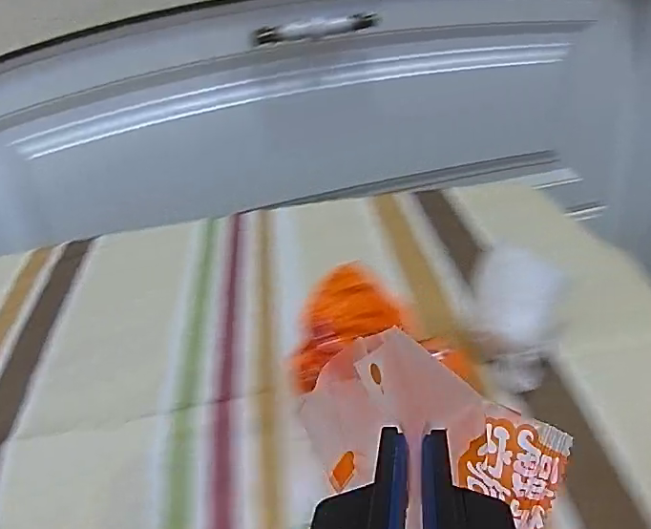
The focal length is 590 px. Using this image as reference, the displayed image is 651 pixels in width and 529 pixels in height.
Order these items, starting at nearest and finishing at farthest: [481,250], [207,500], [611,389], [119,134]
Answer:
[207,500], [611,389], [481,250], [119,134]

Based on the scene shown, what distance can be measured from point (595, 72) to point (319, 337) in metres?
0.581

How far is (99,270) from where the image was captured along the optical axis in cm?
41.4

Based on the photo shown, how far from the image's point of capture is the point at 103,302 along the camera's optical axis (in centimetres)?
37.6

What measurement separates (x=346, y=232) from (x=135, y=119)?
0.260m

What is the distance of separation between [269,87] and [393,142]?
149 mm

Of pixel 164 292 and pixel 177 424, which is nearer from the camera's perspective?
pixel 177 424

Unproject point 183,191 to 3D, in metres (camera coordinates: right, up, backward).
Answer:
(-0.144, 0.074, -0.581)

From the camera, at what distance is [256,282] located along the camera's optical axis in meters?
0.374

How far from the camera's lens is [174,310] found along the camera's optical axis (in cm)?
35.8

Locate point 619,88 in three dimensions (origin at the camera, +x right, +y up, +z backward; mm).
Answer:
(368, 234, -666)

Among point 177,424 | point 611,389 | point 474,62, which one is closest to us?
point 611,389

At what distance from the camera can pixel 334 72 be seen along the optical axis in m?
0.567

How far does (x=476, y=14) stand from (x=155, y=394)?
19.47 inches

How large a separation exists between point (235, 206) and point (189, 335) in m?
0.291

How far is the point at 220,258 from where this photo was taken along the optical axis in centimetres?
40.7

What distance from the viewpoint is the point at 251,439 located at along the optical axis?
25.7cm

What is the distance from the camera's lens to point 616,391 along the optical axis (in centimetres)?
24.9

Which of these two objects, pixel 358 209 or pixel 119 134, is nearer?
pixel 358 209

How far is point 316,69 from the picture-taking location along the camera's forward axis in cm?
56.1

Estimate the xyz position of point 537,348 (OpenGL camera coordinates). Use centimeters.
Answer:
(9.8, -3.9, -26.0)

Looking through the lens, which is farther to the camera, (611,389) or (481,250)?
(481,250)

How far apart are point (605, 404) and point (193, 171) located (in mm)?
449
